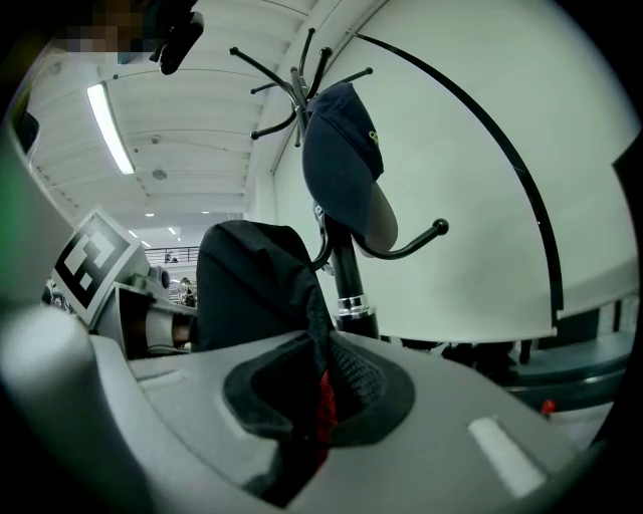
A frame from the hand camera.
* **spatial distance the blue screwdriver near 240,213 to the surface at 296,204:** blue screwdriver not found
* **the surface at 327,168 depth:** 13 cm
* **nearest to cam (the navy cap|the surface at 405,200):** the navy cap
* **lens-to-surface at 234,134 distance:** 140 cm
